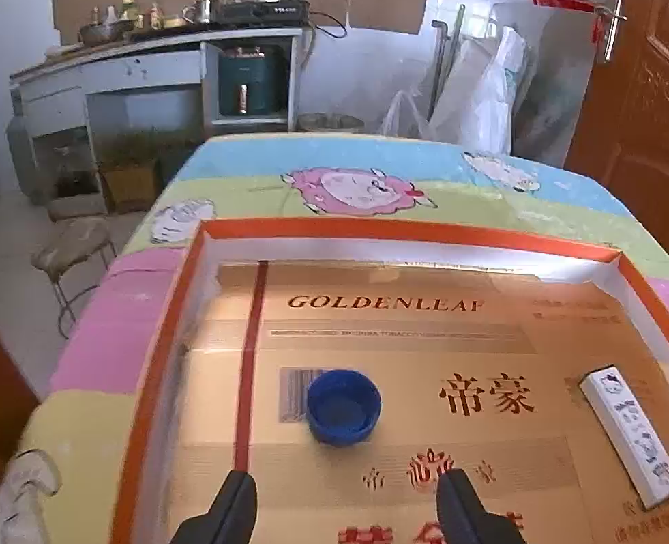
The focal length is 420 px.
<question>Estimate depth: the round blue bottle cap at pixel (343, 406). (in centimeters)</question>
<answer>16.5 cm</answer>
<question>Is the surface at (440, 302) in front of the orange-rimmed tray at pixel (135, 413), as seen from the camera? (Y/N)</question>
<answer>N</answer>
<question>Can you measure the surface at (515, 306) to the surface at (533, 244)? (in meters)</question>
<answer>0.052 m</answer>
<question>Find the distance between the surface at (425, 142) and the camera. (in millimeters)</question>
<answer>516 mm</answer>
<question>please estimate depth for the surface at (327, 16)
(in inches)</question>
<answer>64.6 in</answer>
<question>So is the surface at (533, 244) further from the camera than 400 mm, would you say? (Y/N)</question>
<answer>N</answer>
